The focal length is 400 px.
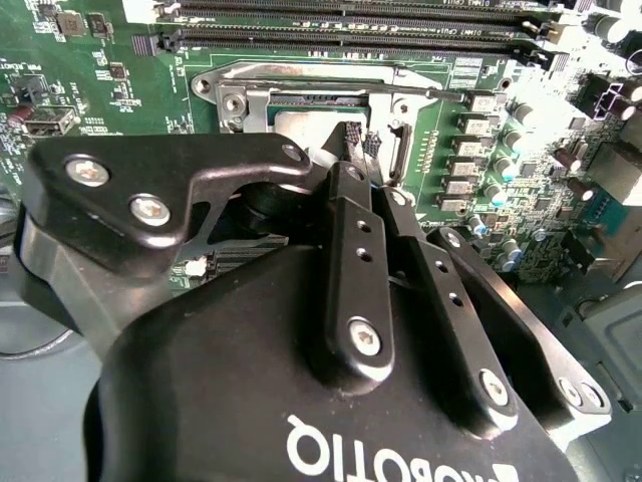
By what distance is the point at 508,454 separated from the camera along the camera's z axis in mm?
72

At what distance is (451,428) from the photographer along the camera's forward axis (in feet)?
0.237

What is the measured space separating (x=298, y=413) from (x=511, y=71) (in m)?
0.164

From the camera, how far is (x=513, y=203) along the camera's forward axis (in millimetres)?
208

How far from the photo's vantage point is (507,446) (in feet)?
0.242

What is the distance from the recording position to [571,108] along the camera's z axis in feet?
0.582

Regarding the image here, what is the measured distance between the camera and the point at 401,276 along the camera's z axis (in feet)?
0.351

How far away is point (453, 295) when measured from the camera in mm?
95

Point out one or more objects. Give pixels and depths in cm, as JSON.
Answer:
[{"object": "cpu", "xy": [301, 127], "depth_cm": 16.5}]

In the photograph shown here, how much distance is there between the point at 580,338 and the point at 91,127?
0.828 ft

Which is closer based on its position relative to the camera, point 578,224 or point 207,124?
point 207,124

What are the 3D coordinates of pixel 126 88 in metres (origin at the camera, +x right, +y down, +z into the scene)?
(-0.077, -0.060, 0.157)

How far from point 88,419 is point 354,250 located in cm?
5.9

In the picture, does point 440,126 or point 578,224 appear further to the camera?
point 578,224

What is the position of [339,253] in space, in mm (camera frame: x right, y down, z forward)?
(5, 3, 88)

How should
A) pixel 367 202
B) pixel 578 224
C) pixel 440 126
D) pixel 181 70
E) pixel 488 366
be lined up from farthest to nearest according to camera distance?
pixel 578 224, pixel 440 126, pixel 181 70, pixel 367 202, pixel 488 366

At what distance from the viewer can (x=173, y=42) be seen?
13.8 cm

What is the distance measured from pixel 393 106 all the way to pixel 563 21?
0.068m
